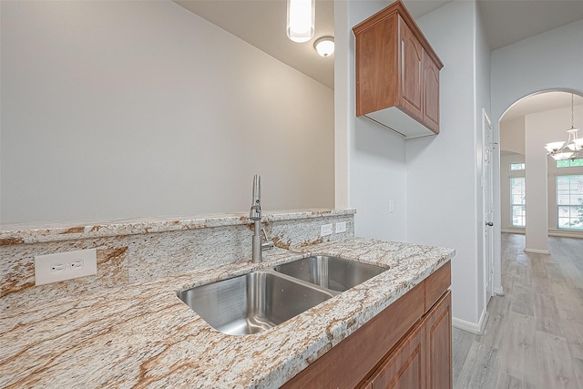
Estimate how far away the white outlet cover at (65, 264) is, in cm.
71.5
